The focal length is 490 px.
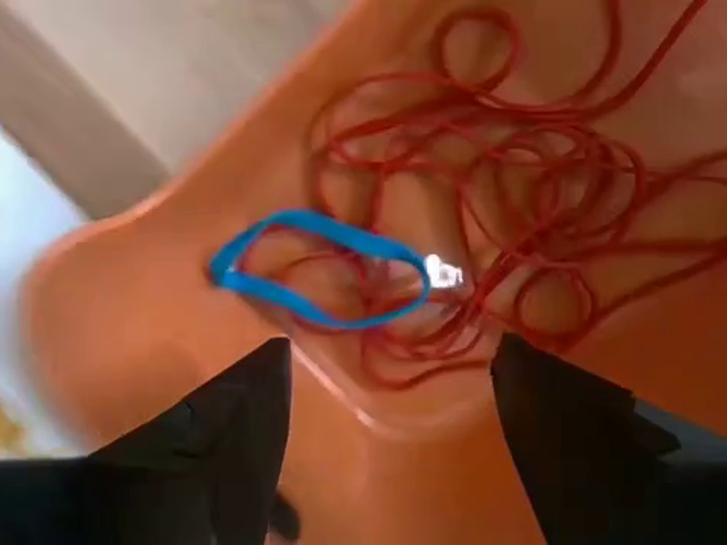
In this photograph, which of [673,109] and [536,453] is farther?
[673,109]

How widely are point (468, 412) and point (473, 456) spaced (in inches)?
0.70

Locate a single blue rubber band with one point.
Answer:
(311, 273)

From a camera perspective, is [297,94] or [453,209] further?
[453,209]

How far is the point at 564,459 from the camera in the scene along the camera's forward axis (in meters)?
0.08

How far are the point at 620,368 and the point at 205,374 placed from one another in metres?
0.13

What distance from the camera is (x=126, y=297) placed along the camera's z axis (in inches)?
4.87

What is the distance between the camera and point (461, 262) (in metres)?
0.17

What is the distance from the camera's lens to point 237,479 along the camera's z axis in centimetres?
7.0

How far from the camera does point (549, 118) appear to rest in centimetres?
15.4

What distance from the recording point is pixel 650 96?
0.15m

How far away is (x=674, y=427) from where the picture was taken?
0.217 ft

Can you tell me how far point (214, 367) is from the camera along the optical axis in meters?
0.15

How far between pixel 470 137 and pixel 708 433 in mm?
112

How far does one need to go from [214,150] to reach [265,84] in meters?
0.05

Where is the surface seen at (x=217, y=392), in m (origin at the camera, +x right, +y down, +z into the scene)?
(-0.023, 0.019, 0.077)

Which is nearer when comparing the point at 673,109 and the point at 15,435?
the point at 673,109

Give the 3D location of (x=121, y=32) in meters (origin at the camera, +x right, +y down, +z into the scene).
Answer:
(-0.078, -0.078, 0.157)
